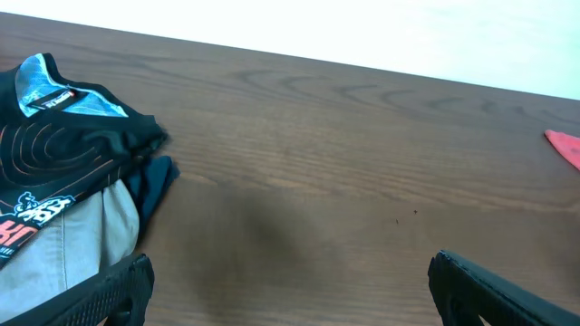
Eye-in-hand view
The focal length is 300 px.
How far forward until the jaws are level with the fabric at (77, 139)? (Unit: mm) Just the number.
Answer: 213
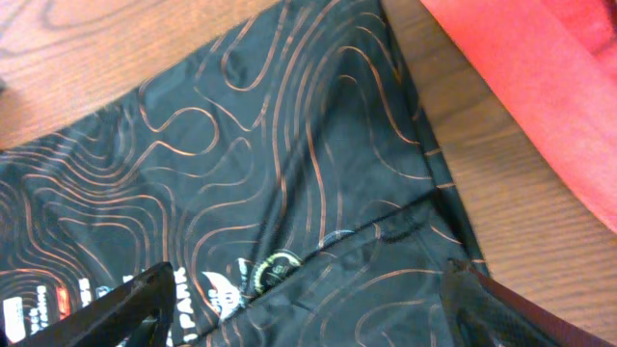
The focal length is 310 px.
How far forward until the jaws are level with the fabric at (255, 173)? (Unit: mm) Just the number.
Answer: 149
